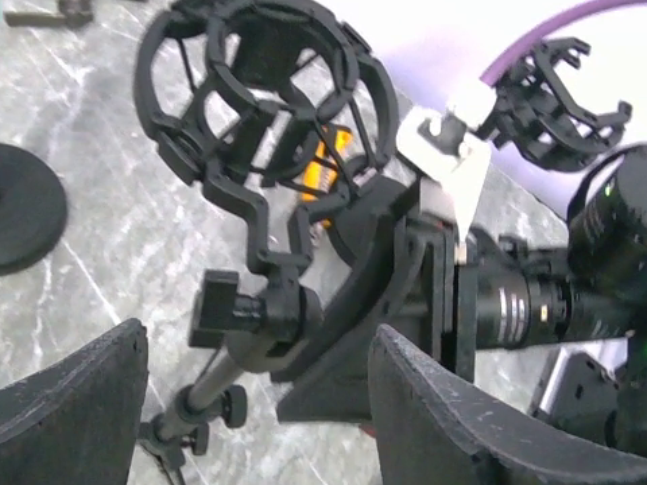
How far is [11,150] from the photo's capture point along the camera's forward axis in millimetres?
437

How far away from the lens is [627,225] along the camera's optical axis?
0.860ft

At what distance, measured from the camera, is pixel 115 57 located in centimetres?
53.5

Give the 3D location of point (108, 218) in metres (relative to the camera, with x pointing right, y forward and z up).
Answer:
(-0.175, 0.462, 0.019)

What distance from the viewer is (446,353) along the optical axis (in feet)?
0.932

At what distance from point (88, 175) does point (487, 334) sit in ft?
1.120

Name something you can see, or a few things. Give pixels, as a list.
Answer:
- empty black shock mount (271, 100)

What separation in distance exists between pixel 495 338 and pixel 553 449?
9.50 inches

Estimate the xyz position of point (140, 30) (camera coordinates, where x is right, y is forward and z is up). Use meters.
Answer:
(-0.178, 0.561, 0.206)

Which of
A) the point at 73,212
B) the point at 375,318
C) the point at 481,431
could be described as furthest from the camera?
the point at 73,212

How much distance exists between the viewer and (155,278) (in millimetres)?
455

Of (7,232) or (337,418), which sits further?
(7,232)

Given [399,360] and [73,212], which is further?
[73,212]

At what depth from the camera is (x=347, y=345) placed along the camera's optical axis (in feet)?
0.955

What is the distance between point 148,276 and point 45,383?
0.370 m

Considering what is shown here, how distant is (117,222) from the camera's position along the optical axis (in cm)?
46.3

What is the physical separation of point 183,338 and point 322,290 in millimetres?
132

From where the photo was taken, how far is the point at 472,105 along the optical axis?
0.937 ft
